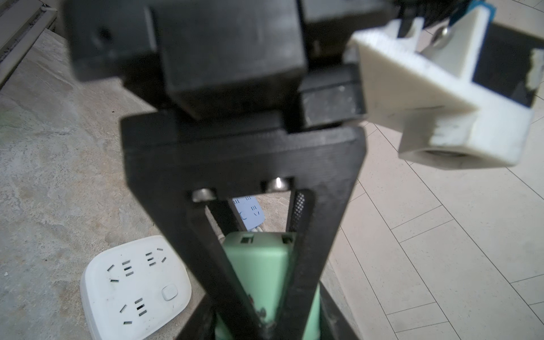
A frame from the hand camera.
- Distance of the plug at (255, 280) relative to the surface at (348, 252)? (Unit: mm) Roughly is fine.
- 631 millimetres
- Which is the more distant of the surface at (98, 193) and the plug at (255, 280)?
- The surface at (98, 193)
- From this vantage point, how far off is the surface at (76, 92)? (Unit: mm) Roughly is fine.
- 326 millimetres
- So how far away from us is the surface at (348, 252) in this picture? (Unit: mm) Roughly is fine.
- 611 millimetres
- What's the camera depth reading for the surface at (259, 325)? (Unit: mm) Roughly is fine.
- 67 millimetres
